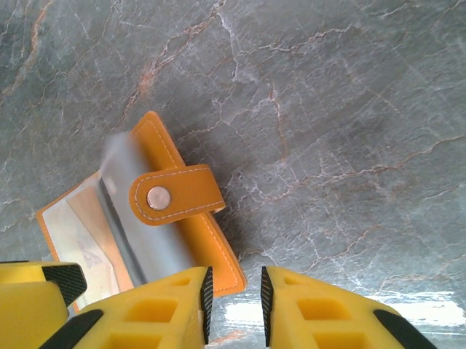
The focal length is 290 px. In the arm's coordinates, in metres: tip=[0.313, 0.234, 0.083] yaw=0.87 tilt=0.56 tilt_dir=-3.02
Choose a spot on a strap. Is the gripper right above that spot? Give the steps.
Strap: pixel (175, 196)
Where the gripper would land: (288, 227)
Error right in the picture: about -0.044 m
Error up in the picture: about 0.021 m
Picture right, in the arm's axes = (cos(yaw), sin(yaw)) = (cos(0.87), sin(0.87)) = (0.645, 0.764)
Picture up, in the arm's axes = (-sin(yaw), cos(yaw)) = (-0.764, 0.645)
Move = error right * picture right + error up * picture up = -0.044 * (0.645, 0.764) + 0.021 * (-0.764, 0.645) = (-0.044, -0.020) m
New position = tip + move = (0.313, 0.234) + (-0.044, -0.020) = (0.269, 0.214) m
Length of the move = sqrt((-0.044)^2 + (-0.020)^2) = 0.048 m
Lined up (within 0.02 m)? 0.048 >= 0.02, so no
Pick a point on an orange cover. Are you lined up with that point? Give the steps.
Orange cover: pixel (211, 247)
Where the gripper would land: (288, 227)
Error right in the picture: about -0.038 m
Error up in the picture: about -0.011 m
Picture right, in the arm's axes = (cos(yaw), sin(yaw)) = (cos(0.87), sin(0.87)) = (0.645, 0.764)
Picture up, in the arm's axes = (-sin(yaw), cos(yaw)) = (-0.764, 0.645)
Move = error right * picture right + error up * picture up = -0.038 * (0.645, 0.764) + (-0.011) * (-0.764, 0.645) = (-0.016, -0.036) m
New position = tip + move = (0.313, 0.234) + (-0.016, -0.036) = (0.297, 0.198) m
Length of the move = sqrt((-0.016)^2 + (-0.036)^2) = 0.039 m
Lined up (within 0.02 m)? 0.039 >= 0.02, so no
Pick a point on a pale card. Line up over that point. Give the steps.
Pale card: pixel (80, 240)
Where the gripper would land: (288, 227)
Error right in the picture: about -0.143 m
Error up in the picture: about -0.021 m
Picture right, in the arm's axes = (cos(yaw), sin(yaw)) = (cos(0.87), sin(0.87)) = (0.645, 0.764)
Picture up, in the arm's axes = (-sin(yaw), cos(yaw)) = (-0.764, 0.645)
Move = error right * picture right + error up * picture up = -0.143 * (0.645, 0.764) + (-0.021) * (-0.764, 0.645) = (-0.076, -0.123) m
New position = tip + move = (0.313, 0.234) + (-0.076, -0.123) = (0.237, 0.111) m
Length of the move = sqrt((-0.076)^2 + (-0.123)^2) = 0.145 m
Lined up already (within 0.02 m)? 0.145 >= 0.02, so no
